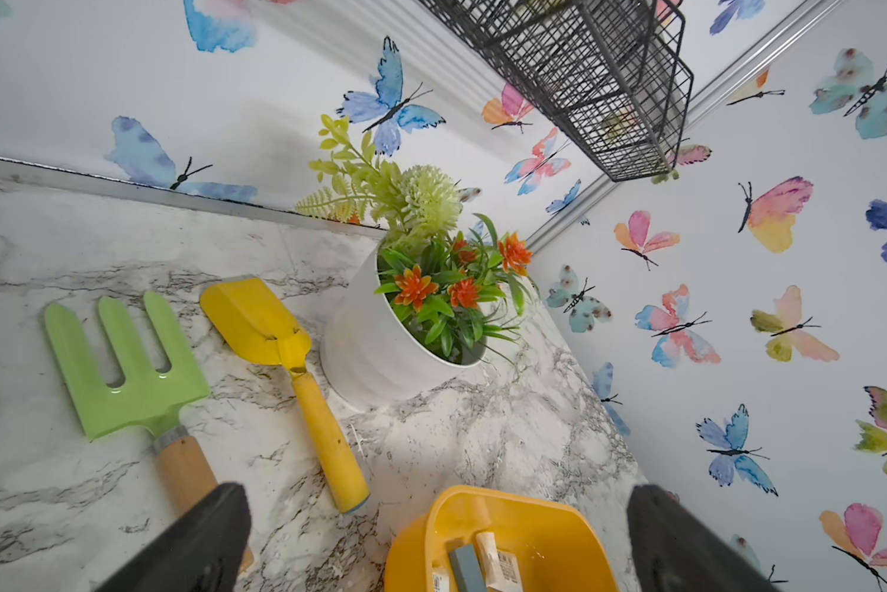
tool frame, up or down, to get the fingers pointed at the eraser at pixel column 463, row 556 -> Down.
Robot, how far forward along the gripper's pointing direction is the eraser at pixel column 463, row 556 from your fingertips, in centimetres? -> Roughly 14.3 cm.
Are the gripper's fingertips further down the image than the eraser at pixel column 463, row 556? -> No.
